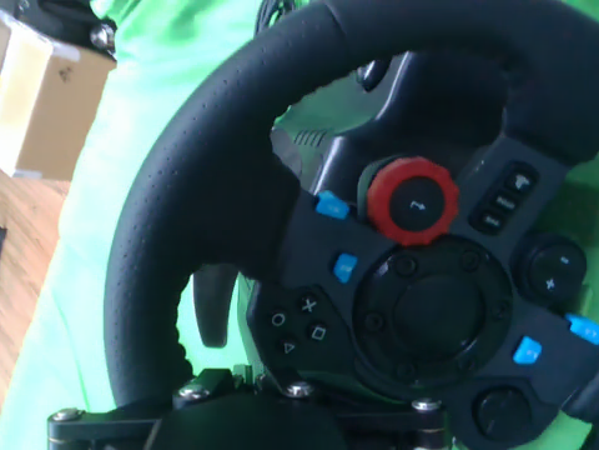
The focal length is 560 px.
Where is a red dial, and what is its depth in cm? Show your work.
Location: (414, 193)
Opposite edges: (372, 181), (452, 221)
Apparent span = sqrt((452 - 372)^2 + (221 - 181)^2) = 89 px
Actual span: about 3.6 cm
Distance = focal length * actual span / apparent span = 560 * 3.6 / 89 = 22.7 cm
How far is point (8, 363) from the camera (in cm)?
257.7
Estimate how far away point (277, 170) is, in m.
0.21
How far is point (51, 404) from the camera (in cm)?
68.6
